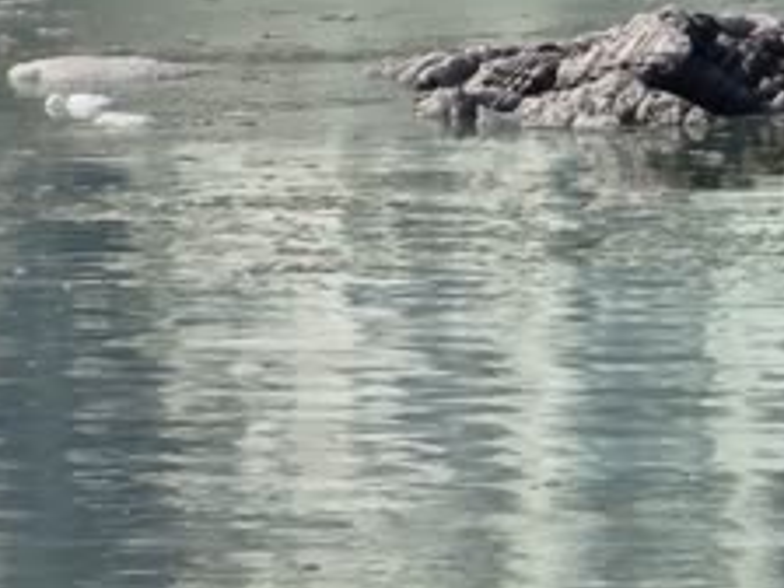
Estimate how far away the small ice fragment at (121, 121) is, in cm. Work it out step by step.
Opposite edges: (91, 120), (153, 120)
Actual span ~ 31.9 cm
Span in the image = 153 - 91 = 62 px
Focal length ~ 5520 px
Distance from the camera = focal length * actual span / span in the image = 5520 * 31.9 / 62 = 2840.1 cm
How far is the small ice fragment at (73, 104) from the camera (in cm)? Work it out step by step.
Opposite edges: (42, 106), (111, 106)
Actual span ~ 36.2 cm
Span in the image = 111 - 42 = 69 px
Distance from the camera = focal length * actual span / span in the image = 5520 * 36.2 / 69 = 2896.0 cm
